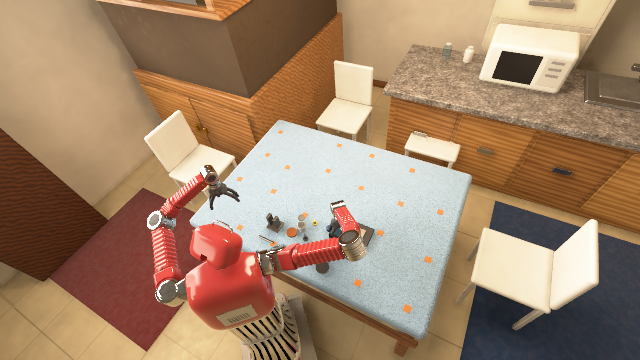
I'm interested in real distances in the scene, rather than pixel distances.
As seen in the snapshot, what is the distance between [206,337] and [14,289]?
188.3cm

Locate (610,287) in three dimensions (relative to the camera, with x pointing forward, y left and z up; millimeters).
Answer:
(2253, -2129, -788)

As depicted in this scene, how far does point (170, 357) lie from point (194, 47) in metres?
2.288

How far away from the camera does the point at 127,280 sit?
2.637 m

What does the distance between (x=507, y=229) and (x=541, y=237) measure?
0.254 metres

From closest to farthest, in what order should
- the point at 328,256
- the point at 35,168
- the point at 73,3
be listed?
the point at 328,256
the point at 35,168
the point at 73,3

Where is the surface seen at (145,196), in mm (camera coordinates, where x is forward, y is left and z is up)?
(3223, 1830, -173)

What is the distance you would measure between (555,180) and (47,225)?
4.202 meters

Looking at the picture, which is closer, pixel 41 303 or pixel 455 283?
pixel 455 283

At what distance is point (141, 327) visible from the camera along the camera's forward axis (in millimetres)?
2377

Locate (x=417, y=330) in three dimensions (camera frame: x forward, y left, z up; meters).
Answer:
(1.515, -0.481, -0.742)

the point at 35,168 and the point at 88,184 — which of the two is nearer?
the point at 35,168

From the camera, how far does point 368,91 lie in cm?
297.7

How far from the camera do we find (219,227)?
1239mm

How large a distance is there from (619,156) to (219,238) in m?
2.640

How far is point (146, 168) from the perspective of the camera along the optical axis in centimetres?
350.6

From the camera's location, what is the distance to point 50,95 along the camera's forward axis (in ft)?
8.530

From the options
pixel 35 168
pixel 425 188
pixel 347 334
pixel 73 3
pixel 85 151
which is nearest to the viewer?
pixel 425 188

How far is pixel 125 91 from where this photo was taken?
3.144 meters

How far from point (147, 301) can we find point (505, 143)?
315.4 cm

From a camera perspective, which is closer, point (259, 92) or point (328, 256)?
point (328, 256)

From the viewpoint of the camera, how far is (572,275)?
64.82 inches

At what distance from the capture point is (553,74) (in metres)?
2.206
